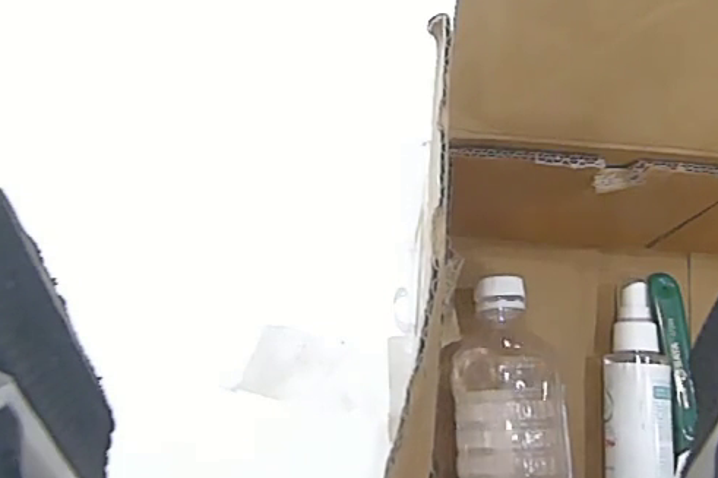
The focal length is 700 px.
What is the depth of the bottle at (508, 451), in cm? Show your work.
True size: about 6.4 cm
Endpoints: (457, 455), (569, 448)
Size in the image = sqrt((569 - 457)^2 + (455 - 448)^2) = 112 px
Distance from the camera = focal length * true size / size in the image = 700 * 6.4 / 112 = 40.0 cm
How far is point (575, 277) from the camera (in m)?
0.463
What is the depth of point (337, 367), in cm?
44.9
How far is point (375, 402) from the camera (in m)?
0.444
